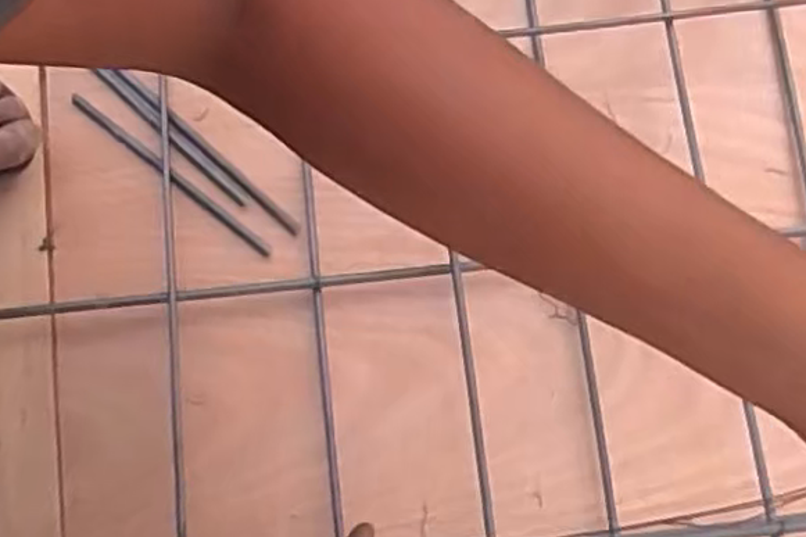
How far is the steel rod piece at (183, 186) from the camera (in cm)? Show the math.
Opposite edges: (72, 96), (270, 254)
Physical span ≈ 20.0 cm
Span in the image = √((270 − 72)² + (254 − 96)²) = 253 px
Focal length ≈ 900 px
Depth = focal length × physical span ÷ span in the image = 900 × 20.0 ÷ 253 = 71.1 cm
